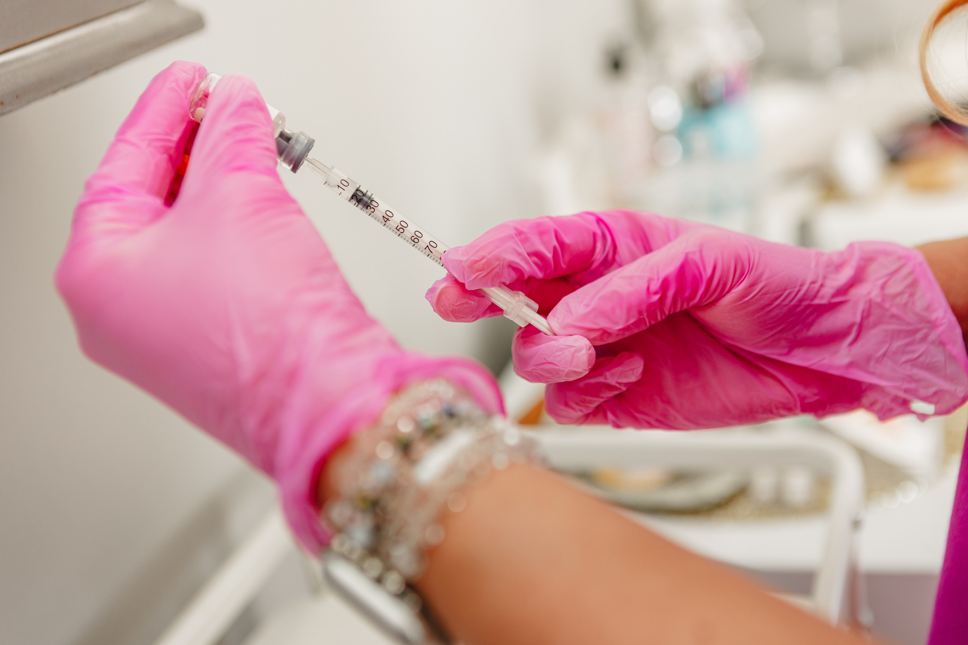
I'd like to know the width of the pink latex glove near <230, 291>.
A) 4.2 centimeters
B) 12.6 centimeters
C) 6.1 centimeters
D) 8.7 centimeters
-> D) 8.7 centimeters
Compute the depth of the pink latex glove near <230, 291> in camera coordinates.
A) 35.2 centimeters
B) 69.1 centimeters
-> A) 35.2 centimeters
